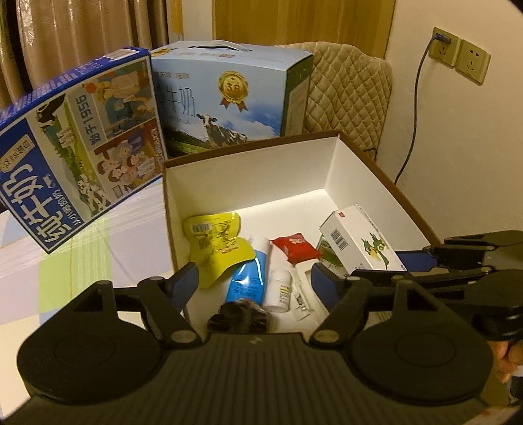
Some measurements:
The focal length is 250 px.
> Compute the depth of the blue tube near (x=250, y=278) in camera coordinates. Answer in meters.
Roughly 0.279 m
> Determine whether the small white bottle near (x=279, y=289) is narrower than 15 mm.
No
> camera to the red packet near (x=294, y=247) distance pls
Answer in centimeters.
Roughly 29.8 cm
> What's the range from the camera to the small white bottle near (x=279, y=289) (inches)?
Roughly 10.4 in
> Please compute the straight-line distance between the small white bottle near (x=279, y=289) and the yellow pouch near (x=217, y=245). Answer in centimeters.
Roughly 9.4 cm
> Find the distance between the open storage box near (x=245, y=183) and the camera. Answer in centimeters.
Roughly 33.3 cm
